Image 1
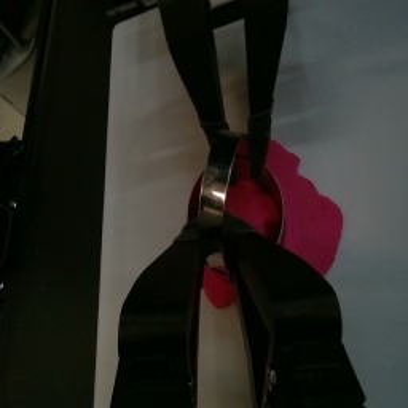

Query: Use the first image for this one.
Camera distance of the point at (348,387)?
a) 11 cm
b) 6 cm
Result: b)
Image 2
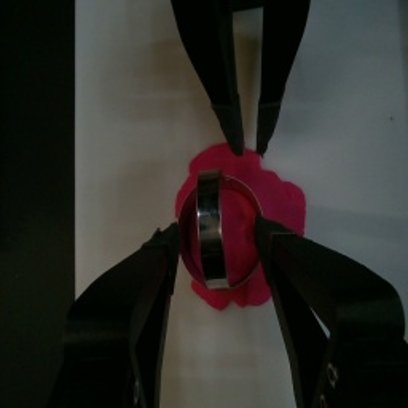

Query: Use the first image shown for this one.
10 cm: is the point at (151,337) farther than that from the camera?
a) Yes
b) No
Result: b)
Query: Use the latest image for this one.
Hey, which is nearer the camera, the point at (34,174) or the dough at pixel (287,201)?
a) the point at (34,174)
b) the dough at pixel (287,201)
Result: b)
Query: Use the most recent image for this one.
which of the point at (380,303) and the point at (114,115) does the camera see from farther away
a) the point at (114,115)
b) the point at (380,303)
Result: a)
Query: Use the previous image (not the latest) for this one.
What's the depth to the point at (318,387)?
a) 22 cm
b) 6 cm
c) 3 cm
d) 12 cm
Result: b)
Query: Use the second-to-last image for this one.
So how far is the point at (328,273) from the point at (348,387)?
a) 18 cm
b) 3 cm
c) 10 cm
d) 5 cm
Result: c)
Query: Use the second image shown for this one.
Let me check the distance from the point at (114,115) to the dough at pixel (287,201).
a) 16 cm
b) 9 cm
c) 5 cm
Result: a)
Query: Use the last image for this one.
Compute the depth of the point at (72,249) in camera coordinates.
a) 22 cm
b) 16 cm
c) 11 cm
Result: a)
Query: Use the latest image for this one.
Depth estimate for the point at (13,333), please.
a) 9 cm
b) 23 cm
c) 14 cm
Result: b)
